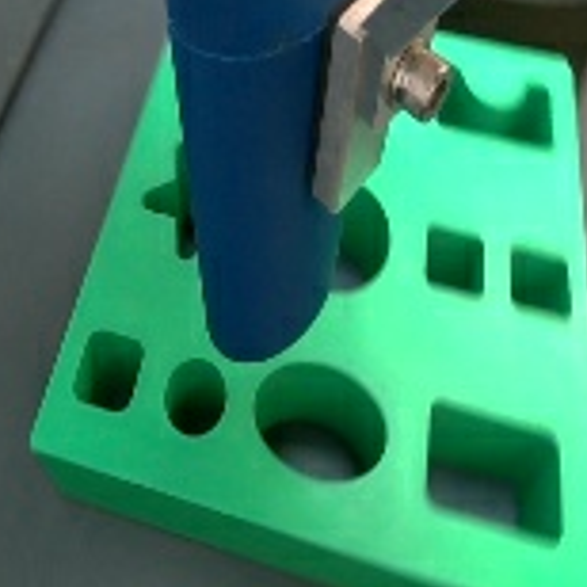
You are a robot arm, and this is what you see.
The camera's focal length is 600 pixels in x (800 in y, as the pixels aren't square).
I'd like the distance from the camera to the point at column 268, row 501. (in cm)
About 24.1 cm.
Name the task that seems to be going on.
Inserting a peg into a hole.
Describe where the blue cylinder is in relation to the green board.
The blue cylinder is held above the green board, near its holes.
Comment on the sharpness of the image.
The image is low-resolution and somewhat soft, with blurry edges.
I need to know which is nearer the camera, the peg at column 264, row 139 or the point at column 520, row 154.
The peg at column 264, row 139, I think.
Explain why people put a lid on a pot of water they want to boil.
A lid traps heat and steam, so the water boils faster.
